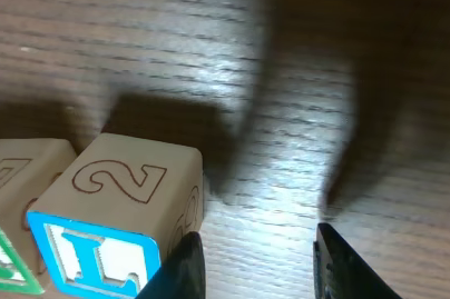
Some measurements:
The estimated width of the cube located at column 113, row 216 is 1.8 inches.
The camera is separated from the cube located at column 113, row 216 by 3.1 inches.
